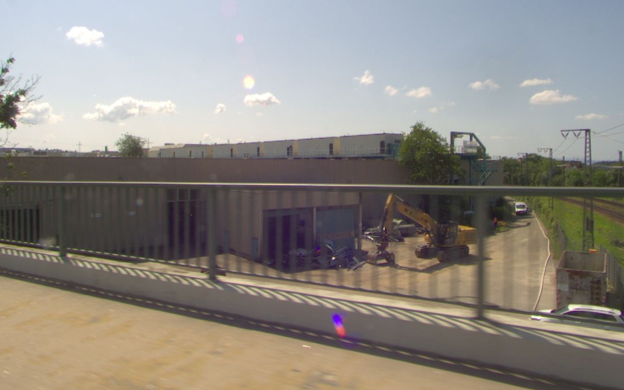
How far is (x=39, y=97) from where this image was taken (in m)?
19.1

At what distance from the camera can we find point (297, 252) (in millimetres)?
45671

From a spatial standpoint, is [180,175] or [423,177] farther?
[423,177]

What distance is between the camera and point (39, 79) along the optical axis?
1889 centimetres

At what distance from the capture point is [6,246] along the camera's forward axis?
6578 millimetres

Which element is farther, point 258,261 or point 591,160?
point 591,160

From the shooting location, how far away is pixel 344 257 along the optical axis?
43.3 meters

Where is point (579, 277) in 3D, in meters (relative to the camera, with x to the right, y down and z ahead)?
(15.84, 4.69, 29.54)

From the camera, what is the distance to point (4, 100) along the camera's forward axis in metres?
17.4

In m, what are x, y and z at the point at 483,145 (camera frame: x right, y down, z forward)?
(28.03, -7.93, 79.90)

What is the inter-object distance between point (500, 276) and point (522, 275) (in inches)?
75.6

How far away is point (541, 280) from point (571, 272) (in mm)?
8984

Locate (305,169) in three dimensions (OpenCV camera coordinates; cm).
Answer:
(-83, -313, 6022)

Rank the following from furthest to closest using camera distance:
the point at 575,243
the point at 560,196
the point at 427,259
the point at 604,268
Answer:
the point at 575,243
the point at 427,259
the point at 604,268
the point at 560,196

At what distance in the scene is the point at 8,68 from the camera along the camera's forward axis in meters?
17.4

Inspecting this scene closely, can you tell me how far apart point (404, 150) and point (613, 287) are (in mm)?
36626

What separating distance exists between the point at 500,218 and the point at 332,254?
141ft

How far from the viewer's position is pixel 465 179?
68883 millimetres

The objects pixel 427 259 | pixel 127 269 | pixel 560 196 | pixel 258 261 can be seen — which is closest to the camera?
pixel 560 196

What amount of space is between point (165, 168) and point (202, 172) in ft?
13.7

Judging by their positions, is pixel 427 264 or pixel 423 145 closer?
pixel 427 264

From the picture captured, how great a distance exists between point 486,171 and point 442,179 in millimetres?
16551

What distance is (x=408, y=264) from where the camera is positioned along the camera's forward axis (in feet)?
145
